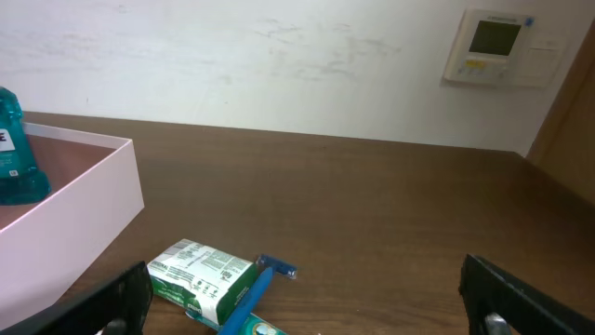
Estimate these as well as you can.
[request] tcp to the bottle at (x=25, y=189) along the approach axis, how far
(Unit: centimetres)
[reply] Something like 22.5 centimetres.
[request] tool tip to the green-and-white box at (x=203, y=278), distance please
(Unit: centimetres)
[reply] I'd put it at 18.0 centimetres.
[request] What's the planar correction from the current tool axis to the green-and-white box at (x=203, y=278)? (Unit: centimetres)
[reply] It's 7.6 centimetres to the left and 11.6 centimetres down.
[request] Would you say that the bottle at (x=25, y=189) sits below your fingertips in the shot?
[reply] No.
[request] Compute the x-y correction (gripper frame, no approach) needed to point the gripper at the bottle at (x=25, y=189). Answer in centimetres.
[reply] Aligning the claw with the bottle at (x=25, y=189) in the gripper's own frame takes 30.9 centimetres to the left and 9.4 centimetres down.
